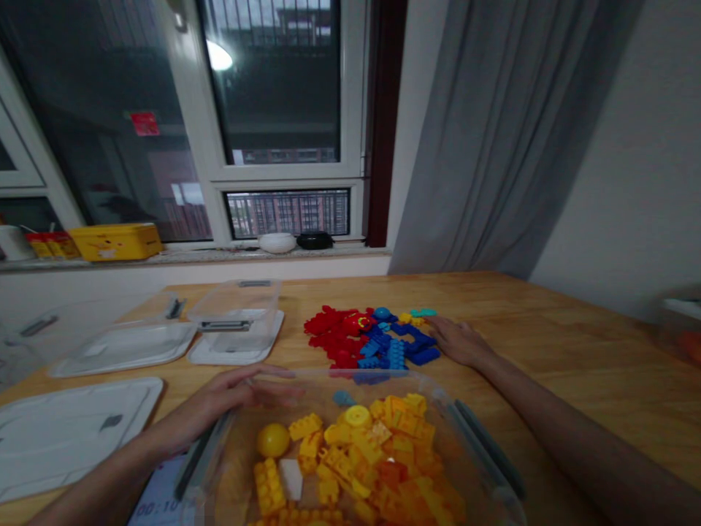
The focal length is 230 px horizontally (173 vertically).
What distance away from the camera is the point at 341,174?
88.7cm

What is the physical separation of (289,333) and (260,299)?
18.2 cm

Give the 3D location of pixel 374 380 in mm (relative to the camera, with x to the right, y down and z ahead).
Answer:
(37, 263, 400)

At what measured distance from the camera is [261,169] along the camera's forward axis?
807mm

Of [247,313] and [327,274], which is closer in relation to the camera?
[247,313]

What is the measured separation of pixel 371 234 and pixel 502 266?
0.537 m

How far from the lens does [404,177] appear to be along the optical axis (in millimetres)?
814

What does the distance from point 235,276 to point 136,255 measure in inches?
13.64

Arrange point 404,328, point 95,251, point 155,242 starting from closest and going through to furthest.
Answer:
point 404,328 → point 95,251 → point 155,242

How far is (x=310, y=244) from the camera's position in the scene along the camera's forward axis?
86.9 centimetres

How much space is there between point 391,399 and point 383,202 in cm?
75.1

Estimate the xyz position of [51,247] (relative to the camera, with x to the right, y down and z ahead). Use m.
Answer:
(-1.053, -0.075, 0.674)

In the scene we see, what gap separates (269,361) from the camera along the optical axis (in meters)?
0.438

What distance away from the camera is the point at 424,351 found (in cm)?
48.2

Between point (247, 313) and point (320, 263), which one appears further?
point (320, 263)

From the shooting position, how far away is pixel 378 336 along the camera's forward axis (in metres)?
0.518

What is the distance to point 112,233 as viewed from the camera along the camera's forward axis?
0.661 meters

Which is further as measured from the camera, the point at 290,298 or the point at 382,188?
the point at 382,188

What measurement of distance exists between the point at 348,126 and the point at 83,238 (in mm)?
1004

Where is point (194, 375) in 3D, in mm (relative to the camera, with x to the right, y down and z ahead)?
(-278, 267, 378)

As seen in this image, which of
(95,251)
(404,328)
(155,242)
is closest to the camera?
(404,328)

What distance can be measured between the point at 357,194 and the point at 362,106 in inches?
14.36

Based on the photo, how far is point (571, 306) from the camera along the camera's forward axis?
716mm
